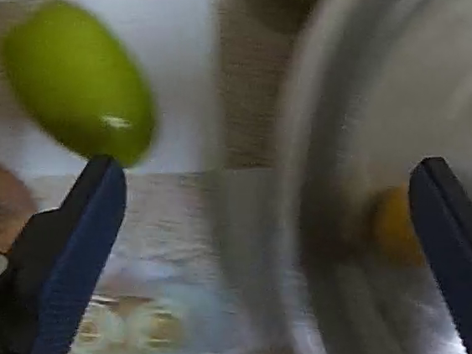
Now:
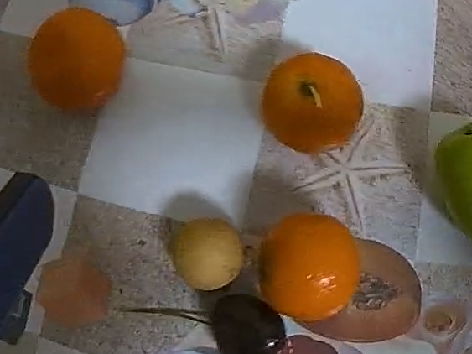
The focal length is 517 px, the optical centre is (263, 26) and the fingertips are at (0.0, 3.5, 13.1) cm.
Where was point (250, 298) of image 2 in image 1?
out of view
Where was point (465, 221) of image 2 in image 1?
[42, 120]
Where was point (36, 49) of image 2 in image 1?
out of view
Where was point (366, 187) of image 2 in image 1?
out of view
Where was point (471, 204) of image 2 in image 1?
[35, 100]
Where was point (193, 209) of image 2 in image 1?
out of view
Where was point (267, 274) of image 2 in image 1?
out of view
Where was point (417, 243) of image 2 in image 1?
[26, 154]
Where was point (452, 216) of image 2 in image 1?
[37, 118]
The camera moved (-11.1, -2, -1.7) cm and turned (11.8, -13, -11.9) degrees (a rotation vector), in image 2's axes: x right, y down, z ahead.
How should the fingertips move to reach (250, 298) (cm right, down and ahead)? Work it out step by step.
Same point in image 1: out of view, so can't triangulate
Depth: about 15.3 cm
Right of the camera: about -0.4 cm
Down from the camera: about 9.0 cm
From the fingertips = (right, down, depth) - fingertips = (-0.4, 9.0, 15.3) - (0.0, 3.5, 13.1) = (-0.4, 5.5, 2.2) cm
Between the fingers? no
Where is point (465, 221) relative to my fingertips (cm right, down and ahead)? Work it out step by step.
Same point in image 1: (42, 120)
Lens distortion: too large to triangulate
Depth: about 16.0 cm
Right of the camera: about 7.0 cm
Down from the camera: about 6.7 cm
From the fingertips = (right, down, depth) - fingertips = (7.0, 6.7, 16.0) - (0.0, 3.5, 13.1) = (7.0, 3.2, 2.9) cm
Between the fingers? no
